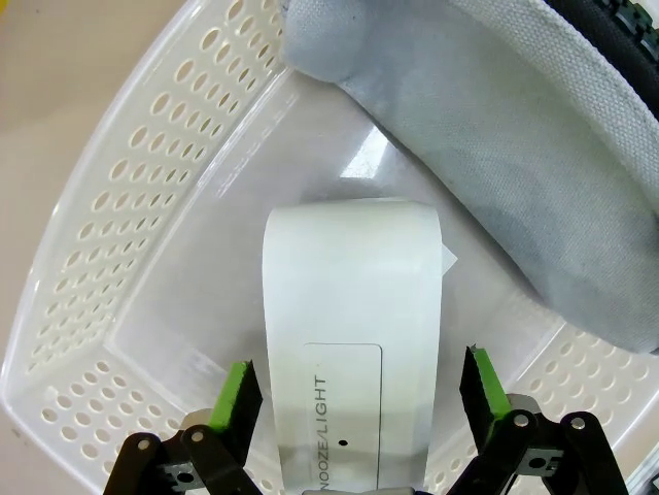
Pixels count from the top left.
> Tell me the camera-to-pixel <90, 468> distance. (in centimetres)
about 11.7 cm
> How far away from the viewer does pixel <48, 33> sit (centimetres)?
about 15.5 cm
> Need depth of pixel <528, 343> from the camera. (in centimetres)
about 17.3 cm
